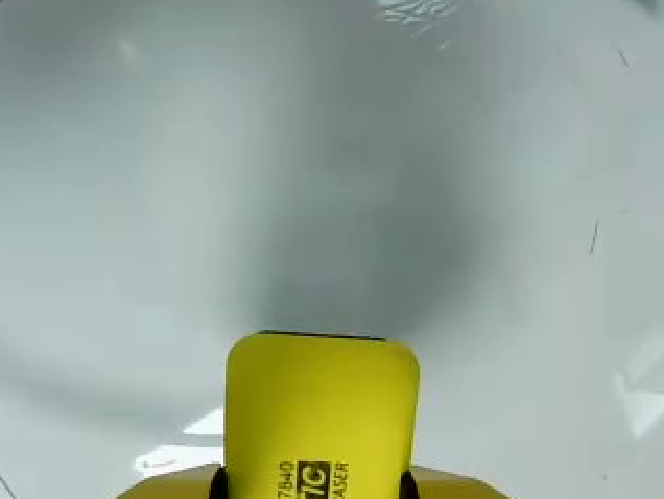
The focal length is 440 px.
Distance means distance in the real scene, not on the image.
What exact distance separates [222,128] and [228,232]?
1.87 inches

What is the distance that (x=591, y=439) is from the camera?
0.194m

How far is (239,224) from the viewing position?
18.4 centimetres

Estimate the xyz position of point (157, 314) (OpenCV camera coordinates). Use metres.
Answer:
(-0.074, 0.027, 0.176)

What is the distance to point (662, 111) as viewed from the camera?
0.721ft

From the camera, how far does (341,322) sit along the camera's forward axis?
18.5cm

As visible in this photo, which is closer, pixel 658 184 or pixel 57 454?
pixel 57 454

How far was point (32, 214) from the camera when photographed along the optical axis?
0.568ft

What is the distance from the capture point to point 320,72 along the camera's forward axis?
0.194m

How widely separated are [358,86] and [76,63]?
142 millimetres

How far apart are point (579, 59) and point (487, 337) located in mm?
172

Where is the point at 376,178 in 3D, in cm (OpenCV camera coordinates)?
(2.0, -3.1, 19.2)

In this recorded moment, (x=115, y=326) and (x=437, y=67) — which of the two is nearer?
(x=115, y=326)

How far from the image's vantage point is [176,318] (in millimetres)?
177

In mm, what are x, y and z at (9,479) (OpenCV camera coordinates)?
(-165, 115, 158)

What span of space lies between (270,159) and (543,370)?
0.537ft

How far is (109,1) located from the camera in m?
0.186

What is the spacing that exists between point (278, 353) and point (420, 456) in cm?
12.3

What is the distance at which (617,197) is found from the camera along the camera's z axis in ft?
0.681

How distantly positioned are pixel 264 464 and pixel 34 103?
0.666 ft

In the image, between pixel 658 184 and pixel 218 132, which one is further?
pixel 658 184
